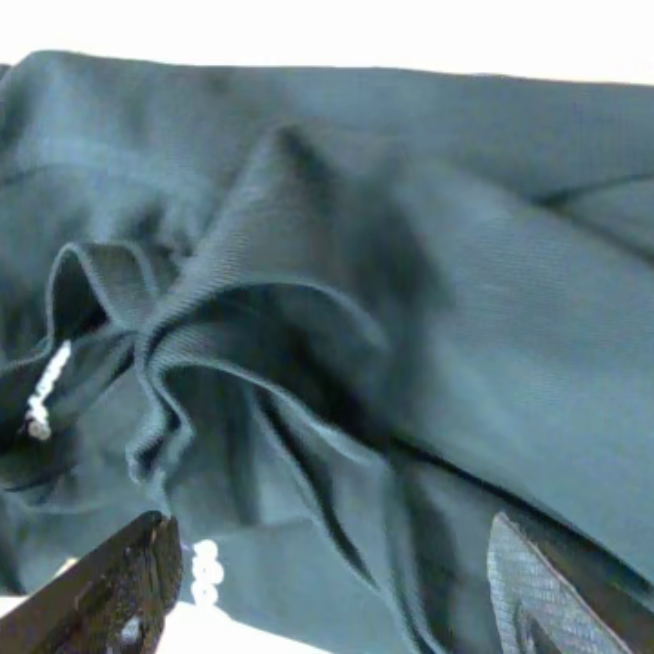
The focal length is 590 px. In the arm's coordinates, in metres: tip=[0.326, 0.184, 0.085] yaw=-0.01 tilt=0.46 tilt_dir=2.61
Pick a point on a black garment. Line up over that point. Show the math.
Black garment: at (438, 300)
Spot straight below the gripper: (443, 400)
Error right in the picture ~ -0.003 m
Error up in the picture ~ 0.028 m
Picture right, in the arm's axes = (cos(yaw), sin(yaw)) = (cos(-0.01), sin(-0.01)) = (1.000, -0.010)
Picture up, in the arm's axes = (-sin(yaw), cos(yaw)) = (0.010, 1.000)
Move = error right * picture right + error up * picture up = -0.003 * (1.000, -0.010) + 0.028 * (0.010, 1.000) = (-0.003, 0.028) m
Goal = tip + move = (0.326, 0.184) + (-0.003, 0.028) = (0.323, 0.212) m
Distance to move = sqrt((-0.003)**2 + 0.028**2) = 0.028 m
Already lined up (within 0.02 m)? 0.028 >= 0.02, so no
